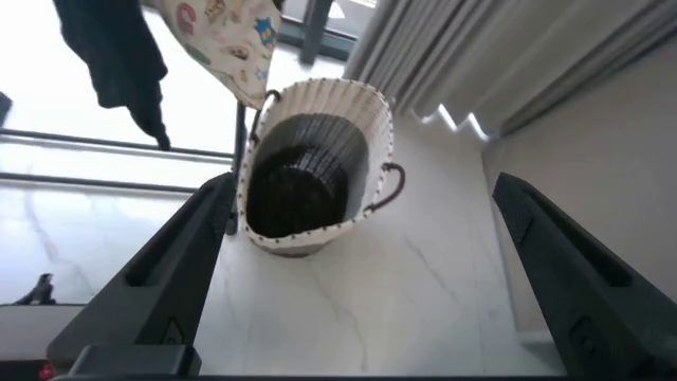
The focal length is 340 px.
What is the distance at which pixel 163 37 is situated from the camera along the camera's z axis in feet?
4.284

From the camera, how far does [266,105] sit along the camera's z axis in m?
0.802

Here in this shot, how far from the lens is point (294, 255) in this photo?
1.068 meters

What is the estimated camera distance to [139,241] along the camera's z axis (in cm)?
103.0
